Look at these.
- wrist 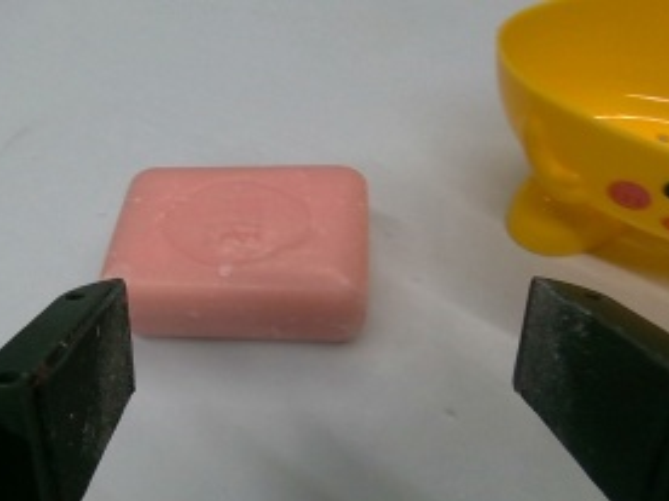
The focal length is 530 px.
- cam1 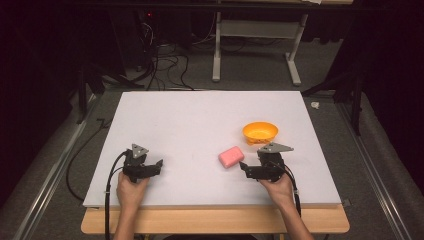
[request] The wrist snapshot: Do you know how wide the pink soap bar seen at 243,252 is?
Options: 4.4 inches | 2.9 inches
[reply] 2.9 inches
